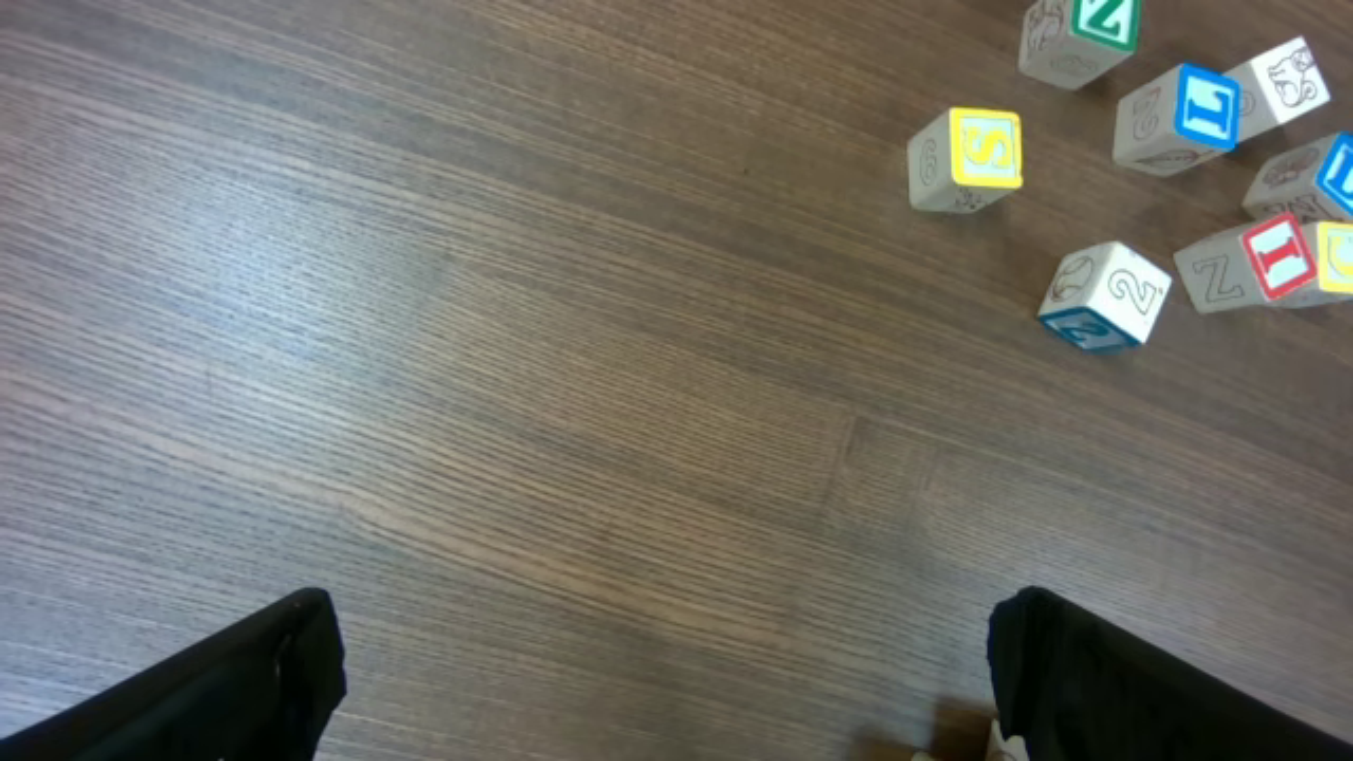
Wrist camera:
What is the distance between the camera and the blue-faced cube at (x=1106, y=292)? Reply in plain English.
Maybe 26.0 cm.
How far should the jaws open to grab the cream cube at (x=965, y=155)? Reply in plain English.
It measures about 4.1 cm.
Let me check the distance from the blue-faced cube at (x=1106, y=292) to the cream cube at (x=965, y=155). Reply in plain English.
Approximately 7.6 cm.
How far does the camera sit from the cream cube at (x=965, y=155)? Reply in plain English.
Its depth is about 25.2 cm.
